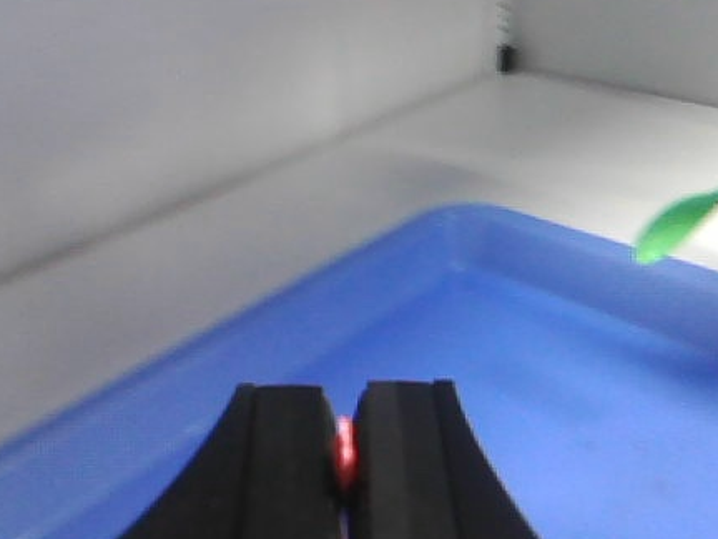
What's the distance to the point at <215, 411> from the camera position, in mm? Roughly is fine. Leave out the unit.
Answer: 360
Could you estimate how far the point at <353, 103> is from the camera, in mm? Roughly is fine. Leave out the unit.
Answer: 648
Order the point at <607, 313> and the point at <703, 396> by distance to the camera: which is closest?
Answer: point at <703, 396>
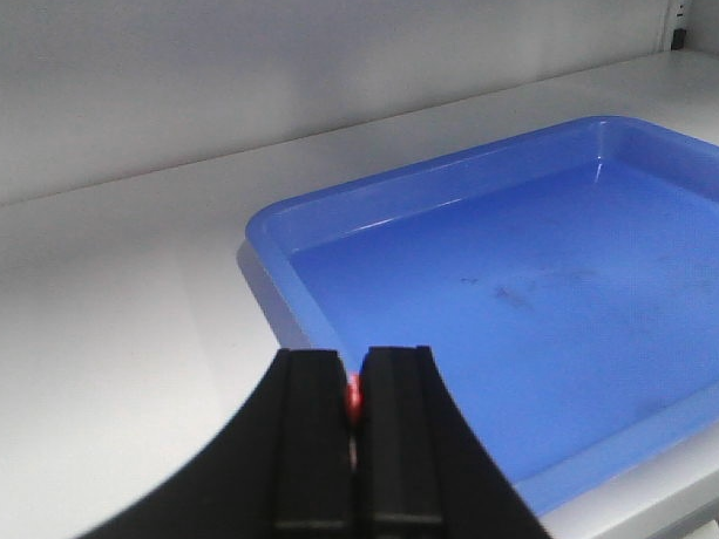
What's the distance to the point at <298, 312> from the camera position, in mm? Roughly is fine. Leave out the unit.
Answer: 290
Could you estimate how far the point at <311, 509> is from the camera, in mm? Roughly is fine. Leave out the unit.
Answer: 75
Order the point at <574, 473> and the point at <260, 149> by distance to the camera: which is closest?
Answer: point at <574, 473>
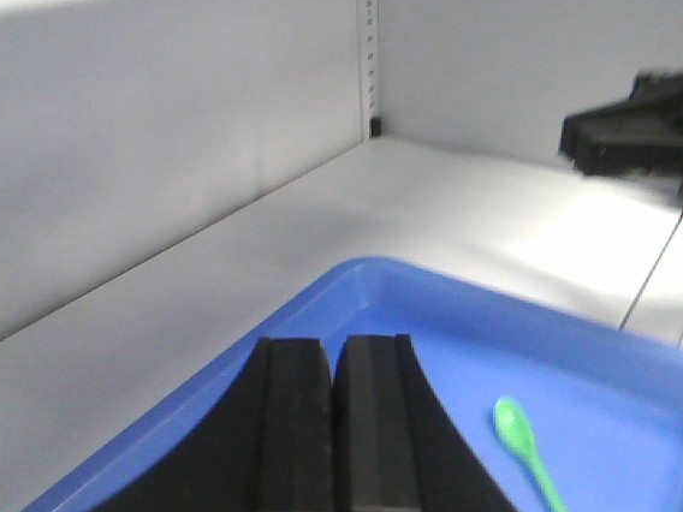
What's the distance to the point at <201, 319> from the camera position, in mm? Roughly is fine. Leave out the unit.
Answer: 450
Could you estimate how far the point at <378, 499> is from the camera, in mm? Roughly is fine. Leave out the unit.
Answer: 75
Order the point at <560, 79> and the point at <338, 345> by distance to the camera: which is closest?
Answer: point at <338, 345>
